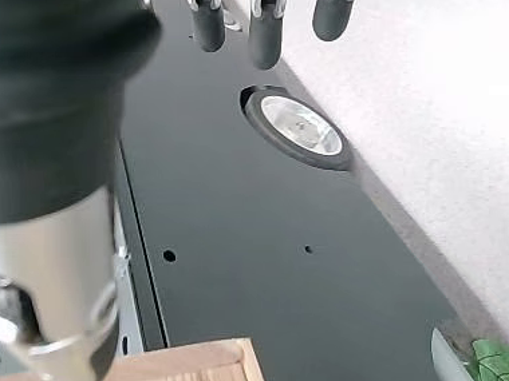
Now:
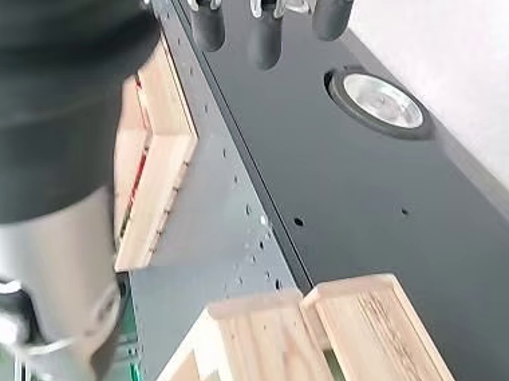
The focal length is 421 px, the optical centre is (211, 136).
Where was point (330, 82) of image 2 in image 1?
[247, 100]
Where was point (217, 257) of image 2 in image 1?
hidden
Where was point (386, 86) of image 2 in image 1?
[307, 111]
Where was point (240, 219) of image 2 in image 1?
hidden
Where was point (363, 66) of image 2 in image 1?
[286, 88]
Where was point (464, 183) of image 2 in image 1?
[379, 221]
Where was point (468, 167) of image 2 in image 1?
[385, 205]
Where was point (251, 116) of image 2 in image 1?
[140, 123]
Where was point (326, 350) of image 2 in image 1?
out of view
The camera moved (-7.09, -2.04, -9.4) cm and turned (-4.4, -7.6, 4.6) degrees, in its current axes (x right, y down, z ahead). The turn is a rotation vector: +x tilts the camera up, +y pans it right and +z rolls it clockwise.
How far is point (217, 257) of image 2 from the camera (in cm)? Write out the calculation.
Same point in image 1: hidden, so can't triangulate
Estimated depth ≈ 53.0 cm
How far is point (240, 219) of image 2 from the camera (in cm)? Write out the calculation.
Same point in image 1: hidden, so can't triangulate
Estimated depth ≈ 47.8 cm
